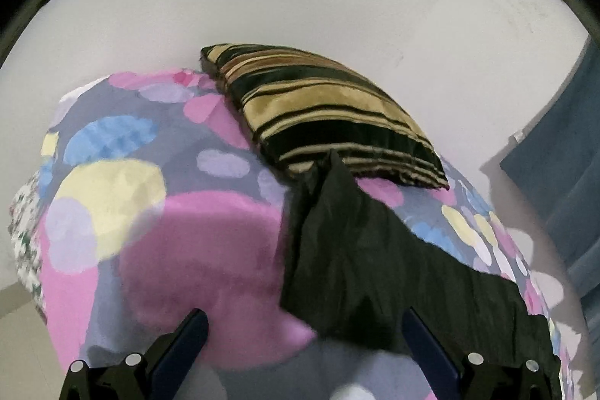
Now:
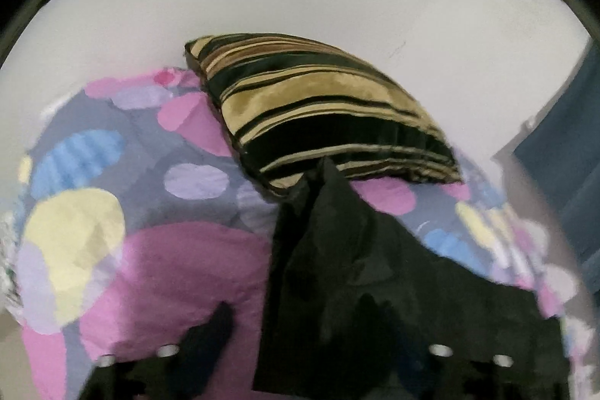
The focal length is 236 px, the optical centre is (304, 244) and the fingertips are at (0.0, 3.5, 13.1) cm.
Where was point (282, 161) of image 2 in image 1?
[297, 151]
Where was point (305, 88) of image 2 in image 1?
[315, 96]
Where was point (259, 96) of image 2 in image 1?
[277, 101]
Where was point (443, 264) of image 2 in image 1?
[428, 248]
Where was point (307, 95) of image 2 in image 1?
[317, 103]
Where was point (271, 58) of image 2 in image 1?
[285, 69]
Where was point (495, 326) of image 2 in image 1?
[478, 305]
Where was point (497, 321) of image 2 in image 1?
[480, 300]
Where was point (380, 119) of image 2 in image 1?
[375, 126]
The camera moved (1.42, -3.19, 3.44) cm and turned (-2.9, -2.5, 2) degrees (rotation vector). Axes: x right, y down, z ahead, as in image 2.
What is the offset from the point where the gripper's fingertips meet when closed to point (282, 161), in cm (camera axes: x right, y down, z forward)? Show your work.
In image 1: (297, 151)
Lens distortion: small
With the camera's turn undone = (297, 151) rotated by (2.9, 2.5, -2) degrees = (304, 137)
Shift in y = 137 - 161 = -24 px
Pixels from centre = 137 - 244 = -107 px
Depth = (focal length * move down - pixels from centre * move ahead) / shift = (236 * (-3.19) - (-107) * 3.44) / (-24) = (-752.84 - (-368.08)) / (-24) = -384.76 / (-24) = 16.0 cm
Right of the camera ~ -1.5 cm
Down from the camera ~ -5.9 cm
From the fingertips = (right, down, depth) - fingertips = (-1.5, -5.9, 16.0) - (0.0, 3.5, 13.1) = (-1.5, -9.4, 2.9) cm
Would closing now pinch that exact spot? no
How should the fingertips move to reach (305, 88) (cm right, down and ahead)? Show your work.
In image 1: (315, 96)
Lens distortion: too large to triangulate
Estimated depth ~ 17.1 cm
Right of the camera ~ 0.1 cm
Down from the camera ~ -13.5 cm
From the fingertips = (right, down, depth) - fingertips = (0.1, -13.5, 17.1) - (0.0, 3.5, 13.1) = (0.1, -17.0, 4.0) cm
Would closing now pinch that exact spot? no
